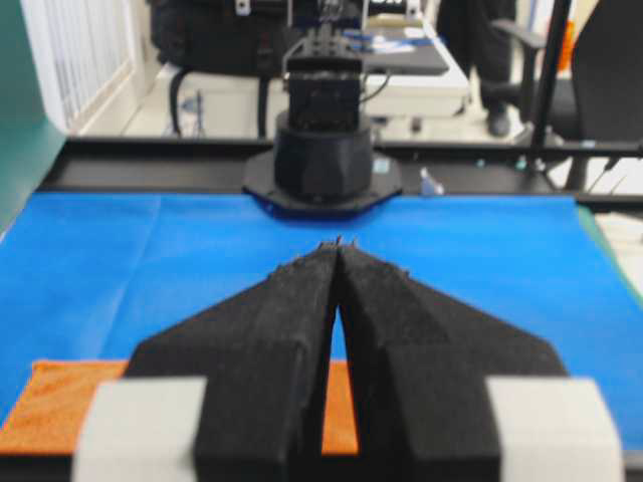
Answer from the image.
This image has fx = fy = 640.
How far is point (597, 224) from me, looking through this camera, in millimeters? 766
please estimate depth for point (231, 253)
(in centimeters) 69.6
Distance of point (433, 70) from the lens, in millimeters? 1734
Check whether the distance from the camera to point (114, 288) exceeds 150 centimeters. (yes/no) no
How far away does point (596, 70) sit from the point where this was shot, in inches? 66.6
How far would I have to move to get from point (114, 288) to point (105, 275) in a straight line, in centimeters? 2.7
